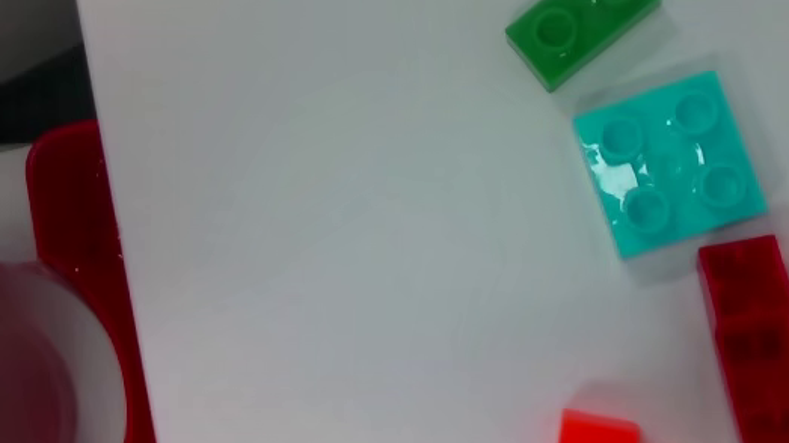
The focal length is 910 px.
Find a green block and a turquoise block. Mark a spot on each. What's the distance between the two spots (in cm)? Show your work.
Green block: pixel (601, 0), depth ≈ 19.2 cm
Turquoise block: pixel (666, 157), depth ≈ 18.7 cm
Gap across the image ≈ 3.5 cm
Depth gap = 19.2 - 18.7 = 0.5 cm
Distance = √(gap across the image² + depth gap²) = √(3.5² + 0.5²) = 3.5 cm
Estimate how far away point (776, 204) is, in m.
0.193
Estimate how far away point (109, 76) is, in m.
0.208
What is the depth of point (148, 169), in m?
0.205
